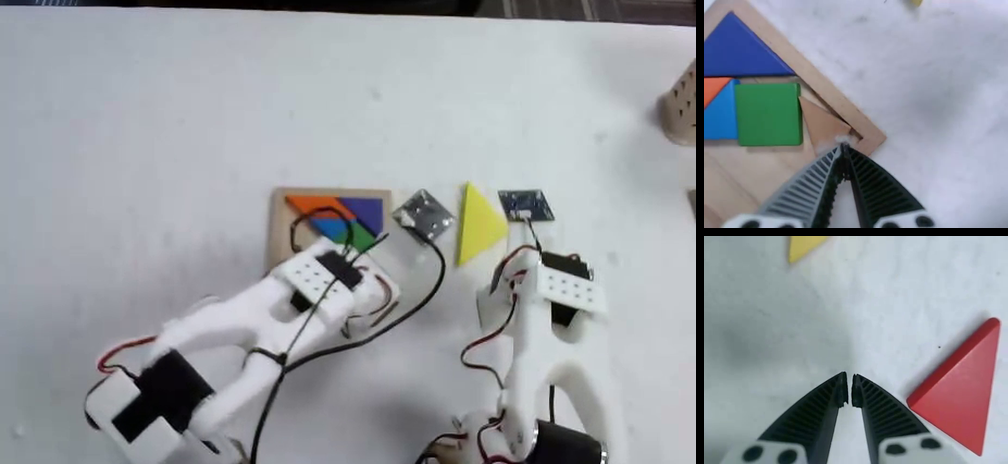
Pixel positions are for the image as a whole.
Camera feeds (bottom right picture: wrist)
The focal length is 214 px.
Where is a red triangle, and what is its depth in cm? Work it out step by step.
Location: (962, 402)
Edges: (926, 377), (991, 387)
Span in pixels = √((991 − 926)² + (387 − 377)²) = 66 px
Actual span ≈ 3.6 cm
Distance = focal length × actual span ÷ span in pixels = 214 × 3.6 ÷ 66 = 11.7 cm
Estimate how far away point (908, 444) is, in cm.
7.3
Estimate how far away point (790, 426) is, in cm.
8.7
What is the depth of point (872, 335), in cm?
11.6
